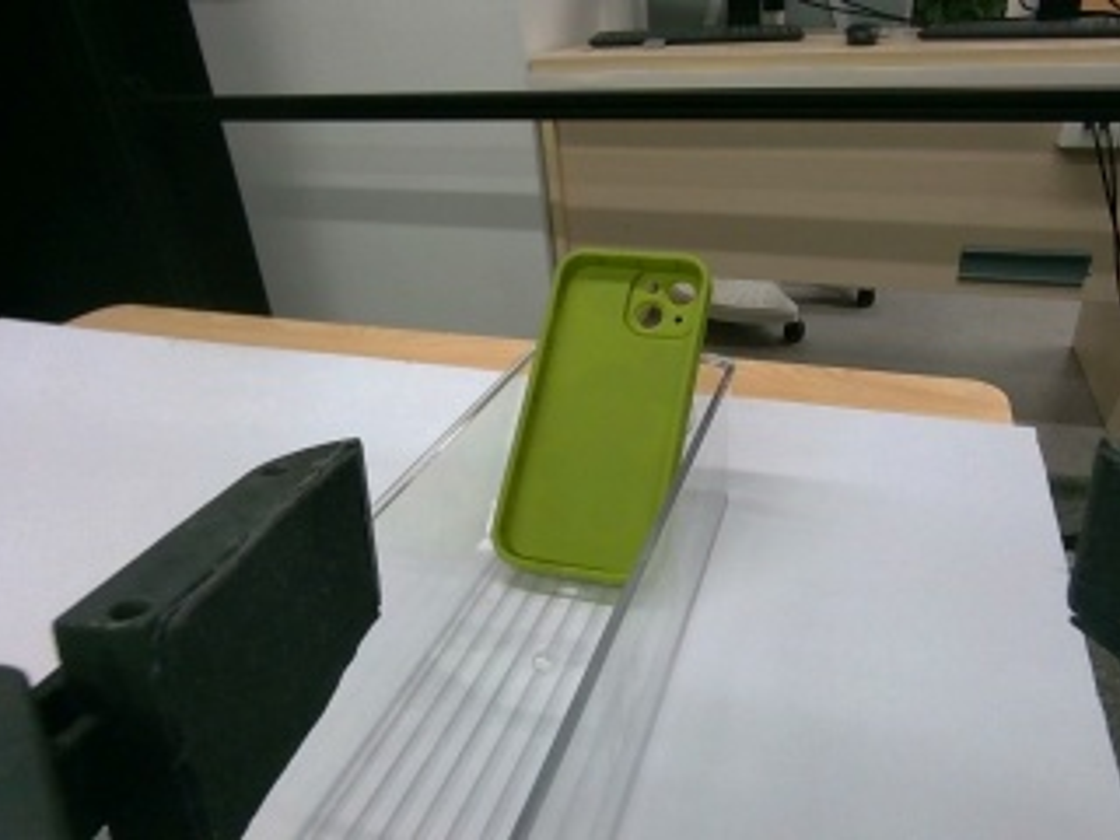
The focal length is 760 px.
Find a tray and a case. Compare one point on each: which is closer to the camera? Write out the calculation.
Tray: at (519, 701), depth: about 27.1 cm
Case: at (607, 418), depth: about 34.1 cm
Compare the depths: 27.1 < 34.1
Answer: tray
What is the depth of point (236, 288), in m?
1.601
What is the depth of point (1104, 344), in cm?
167.7
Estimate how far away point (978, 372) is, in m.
1.844
